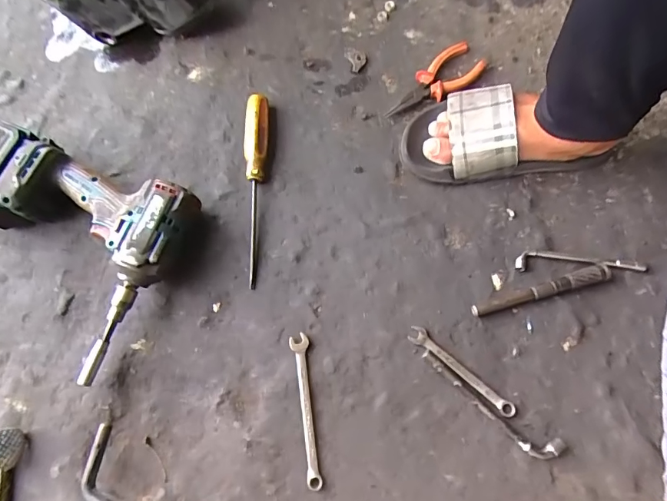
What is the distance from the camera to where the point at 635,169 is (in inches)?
22.26

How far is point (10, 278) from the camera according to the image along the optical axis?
0.522m

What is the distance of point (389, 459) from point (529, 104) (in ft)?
1.420

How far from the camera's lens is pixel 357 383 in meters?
0.486

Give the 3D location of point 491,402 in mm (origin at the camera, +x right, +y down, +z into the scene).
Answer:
(173, 166, 479)

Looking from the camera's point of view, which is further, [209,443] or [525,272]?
[525,272]

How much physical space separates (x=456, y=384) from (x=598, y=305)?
0.200m

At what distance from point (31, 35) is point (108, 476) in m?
0.598

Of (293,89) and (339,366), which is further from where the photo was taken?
(293,89)

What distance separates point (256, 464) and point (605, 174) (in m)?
0.552

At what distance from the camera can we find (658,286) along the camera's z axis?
525 mm

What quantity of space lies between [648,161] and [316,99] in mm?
435

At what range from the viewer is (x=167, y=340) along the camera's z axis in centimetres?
50.3

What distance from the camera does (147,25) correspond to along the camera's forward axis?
0.578 m

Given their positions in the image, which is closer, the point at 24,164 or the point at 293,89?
the point at 24,164

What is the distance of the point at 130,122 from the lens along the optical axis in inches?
22.54

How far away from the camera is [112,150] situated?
568mm

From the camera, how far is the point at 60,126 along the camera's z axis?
1.904ft

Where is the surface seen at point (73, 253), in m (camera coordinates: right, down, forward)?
(-0.313, 0.004, 0.528)

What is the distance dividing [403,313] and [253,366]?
0.181 meters

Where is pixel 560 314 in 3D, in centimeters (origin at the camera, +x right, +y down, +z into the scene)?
(26.4, 7.5, 51.0)
